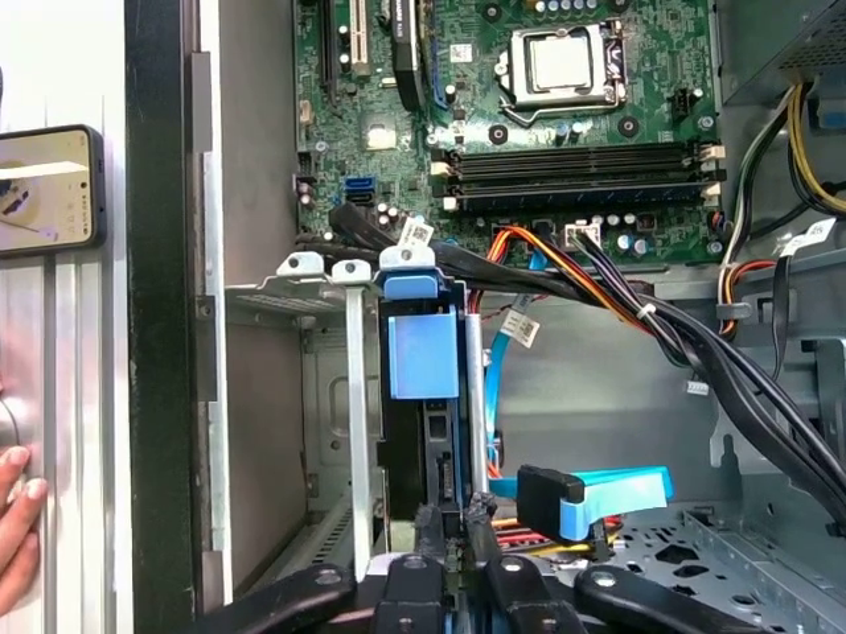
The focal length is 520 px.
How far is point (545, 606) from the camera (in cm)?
9.0
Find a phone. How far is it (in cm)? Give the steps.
Position in the image: (52, 192)
Opposite edges: (52, 127), (52, 250)
Span in the image = 250 - 127 = 123 px
Physical span ~ 7.9 cm
Distance from the camera = focal length * physical span / span in the image = 520 * 7.9 / 123 = 33.4 cm
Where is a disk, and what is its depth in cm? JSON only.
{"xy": [423, 436], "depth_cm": 16.8}
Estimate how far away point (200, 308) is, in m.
0.15
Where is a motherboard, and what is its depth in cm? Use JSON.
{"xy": [529, 119], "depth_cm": 30.2}
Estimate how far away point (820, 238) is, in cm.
21.7
